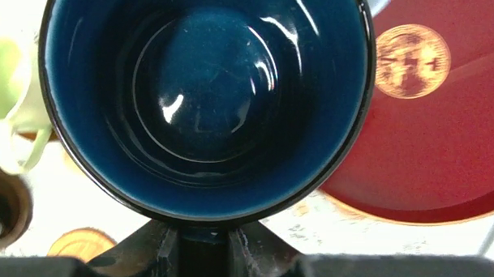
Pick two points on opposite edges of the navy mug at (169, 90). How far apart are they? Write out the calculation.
Actual span ≈ 8.9 cm
Endpoints: (42, 90), (371, 90)
Span in the image = 371 - 42 = 329 px
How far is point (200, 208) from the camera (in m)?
0.101
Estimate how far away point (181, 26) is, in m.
0.139
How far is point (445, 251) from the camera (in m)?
0.325
